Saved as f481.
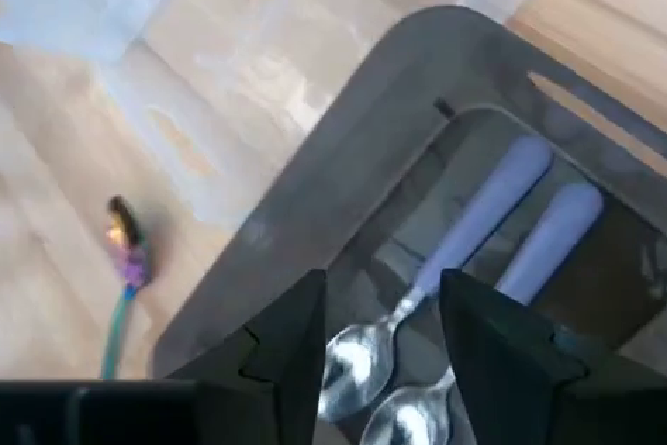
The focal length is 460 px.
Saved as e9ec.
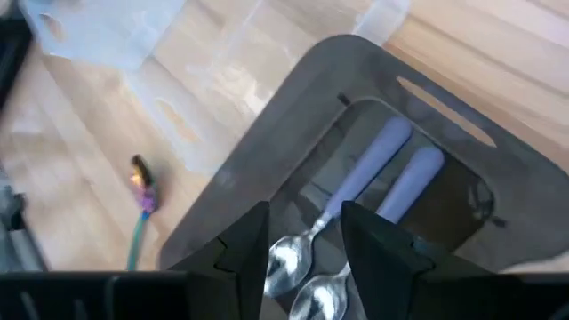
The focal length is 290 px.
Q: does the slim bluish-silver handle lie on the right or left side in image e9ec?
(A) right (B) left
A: (A) right
